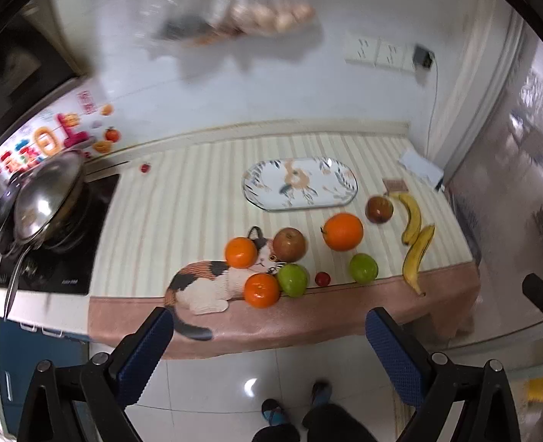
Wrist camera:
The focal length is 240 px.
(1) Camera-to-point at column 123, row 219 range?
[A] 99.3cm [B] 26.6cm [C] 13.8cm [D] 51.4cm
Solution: D
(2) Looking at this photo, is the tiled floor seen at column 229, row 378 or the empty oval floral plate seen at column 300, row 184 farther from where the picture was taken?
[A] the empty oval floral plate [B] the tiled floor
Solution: B
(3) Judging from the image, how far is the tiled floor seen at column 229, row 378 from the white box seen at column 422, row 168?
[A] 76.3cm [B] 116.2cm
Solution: B
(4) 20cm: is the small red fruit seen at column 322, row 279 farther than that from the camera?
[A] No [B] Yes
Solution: B
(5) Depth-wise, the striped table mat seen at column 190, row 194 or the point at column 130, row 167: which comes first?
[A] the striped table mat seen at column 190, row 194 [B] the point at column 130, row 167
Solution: A
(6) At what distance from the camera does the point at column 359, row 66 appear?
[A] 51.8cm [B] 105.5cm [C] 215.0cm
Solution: A
